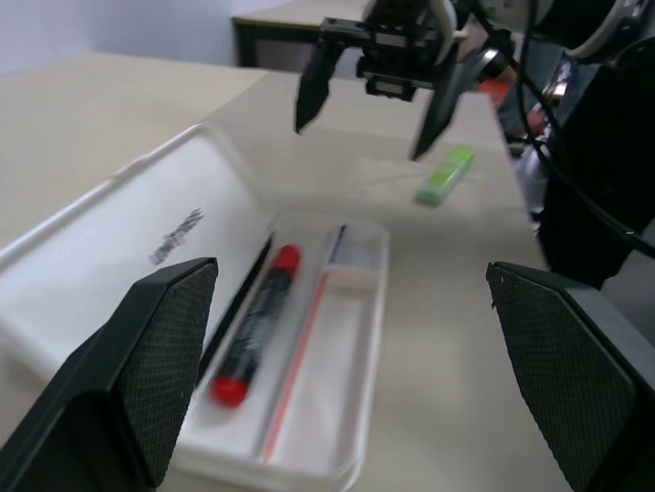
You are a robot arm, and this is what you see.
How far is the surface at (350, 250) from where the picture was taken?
Looking through the camera, the surface at (350, 250) is about 29.4 cm away.

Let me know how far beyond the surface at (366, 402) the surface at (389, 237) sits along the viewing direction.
With the surface at (366, 402) set to zero depth, the surface at (389, 237) sits at 11.1 cm.

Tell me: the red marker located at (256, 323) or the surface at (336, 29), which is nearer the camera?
Between the red marker located at (256, 323) and the surface at (336, 29), the one that comes first in depth is the red marker located at (256, 323).

